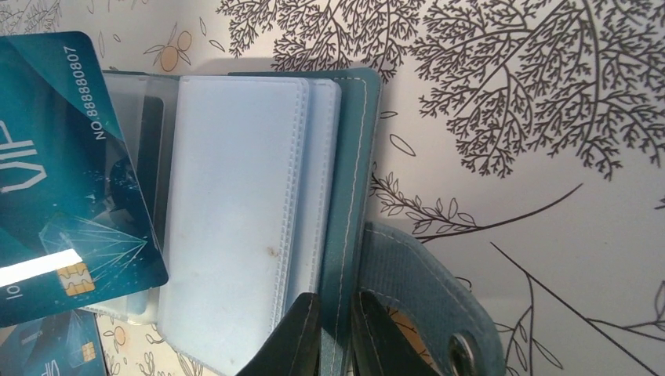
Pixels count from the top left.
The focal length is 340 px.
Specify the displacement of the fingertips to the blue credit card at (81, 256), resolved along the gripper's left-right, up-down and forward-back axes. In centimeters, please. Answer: 8.5 cm to the left, then 0.6 cm up, then 1.5 cm forward
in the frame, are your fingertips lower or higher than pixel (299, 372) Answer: higher
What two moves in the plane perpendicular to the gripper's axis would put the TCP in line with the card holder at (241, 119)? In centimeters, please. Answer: 3.1 cm to the left, then 4.7 cm up
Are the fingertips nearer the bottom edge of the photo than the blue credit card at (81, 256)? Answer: yes
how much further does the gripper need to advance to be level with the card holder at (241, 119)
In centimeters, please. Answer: 2.9 cm
